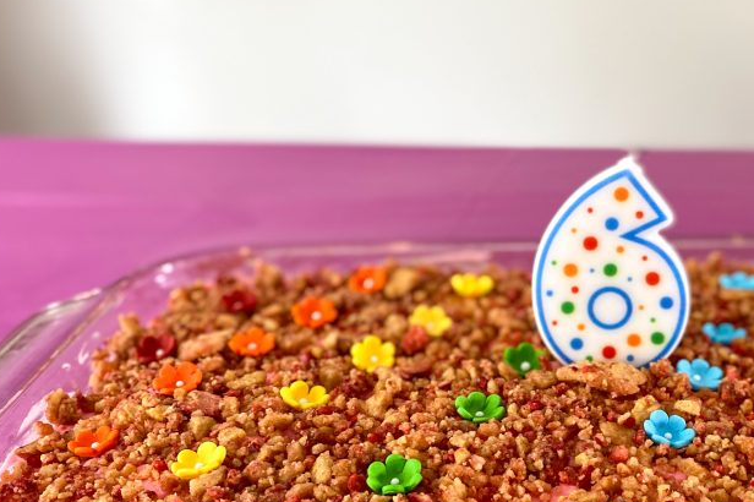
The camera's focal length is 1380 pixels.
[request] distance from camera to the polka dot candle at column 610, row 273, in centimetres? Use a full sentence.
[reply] Along the camera's viewing axis, the polka dot candle at column 610, row 273 is 46 centimetres out.
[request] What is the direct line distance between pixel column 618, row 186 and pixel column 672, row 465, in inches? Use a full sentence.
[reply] distance from pixel column 618, row 186 to pixel column 672, row 465 is roughly 4 inches
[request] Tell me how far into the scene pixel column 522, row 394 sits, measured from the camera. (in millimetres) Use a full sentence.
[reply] The estimated depth of pixel column 522, row 394 from the camera is 457 millimetres.
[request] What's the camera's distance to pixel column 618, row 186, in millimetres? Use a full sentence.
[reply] Along the camera's viewing axis, pixel column 618, row 186 is 455 millimetres out.
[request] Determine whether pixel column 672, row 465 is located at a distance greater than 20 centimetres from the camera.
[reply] yes
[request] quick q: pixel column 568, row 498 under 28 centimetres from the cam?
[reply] no
